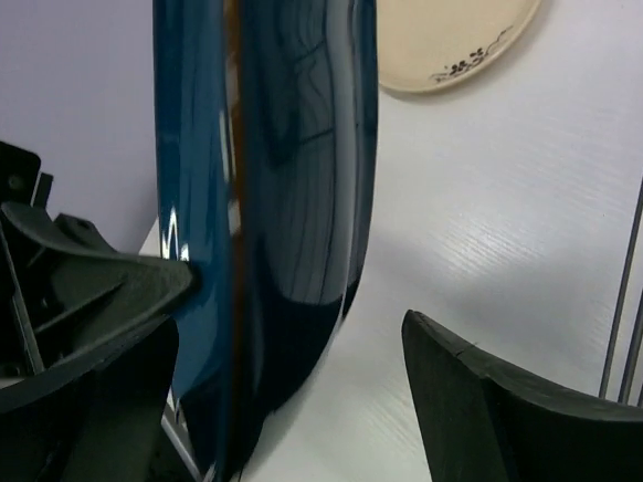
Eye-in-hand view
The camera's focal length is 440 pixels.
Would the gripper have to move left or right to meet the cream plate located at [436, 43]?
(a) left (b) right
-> b
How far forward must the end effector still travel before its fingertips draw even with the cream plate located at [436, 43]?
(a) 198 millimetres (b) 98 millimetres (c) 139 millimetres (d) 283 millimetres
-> d
